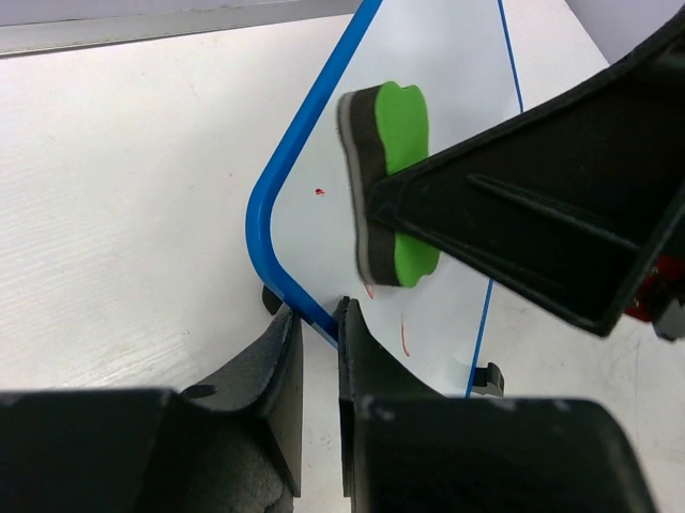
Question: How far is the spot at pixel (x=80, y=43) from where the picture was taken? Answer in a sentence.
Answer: Measured from the camera, the spot at pixel (x=80, y=43) is 0.272 m away.

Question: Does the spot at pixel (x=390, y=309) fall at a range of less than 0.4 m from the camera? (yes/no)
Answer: yes

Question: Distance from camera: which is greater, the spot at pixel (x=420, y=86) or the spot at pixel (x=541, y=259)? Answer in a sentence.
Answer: Of the two, the spot at pixel (x=420, y=86) and the spot at pixel (x=541, y=259), the farther is the spot at pixel (x=420, y=86).

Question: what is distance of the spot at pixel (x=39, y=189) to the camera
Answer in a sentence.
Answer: From the lens, the spot at pixel (x=39, y=189) is about 0.227 m away.

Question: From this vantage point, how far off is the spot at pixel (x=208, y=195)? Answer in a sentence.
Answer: Measured from the camera, the spot at pixel (x=208, y=195) is 0.263 m away.

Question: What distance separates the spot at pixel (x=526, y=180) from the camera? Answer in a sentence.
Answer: The spot at pixel (x=526, y=180) is at a depth of 0.124 m.

